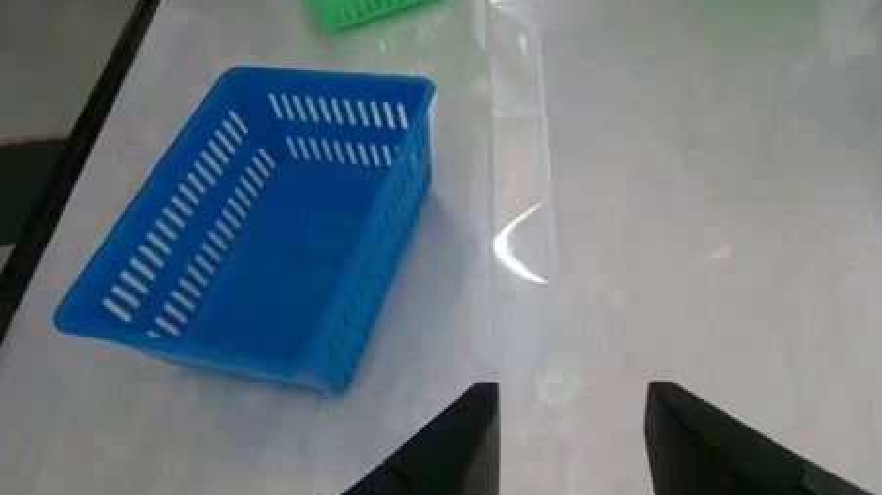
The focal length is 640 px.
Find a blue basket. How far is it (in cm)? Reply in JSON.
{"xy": [251, 225], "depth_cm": 32.8}
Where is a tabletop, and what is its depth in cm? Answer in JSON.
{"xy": [789, 255], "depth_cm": 28.8}
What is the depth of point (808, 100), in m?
0.338
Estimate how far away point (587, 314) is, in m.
0.284
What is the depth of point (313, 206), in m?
0.332
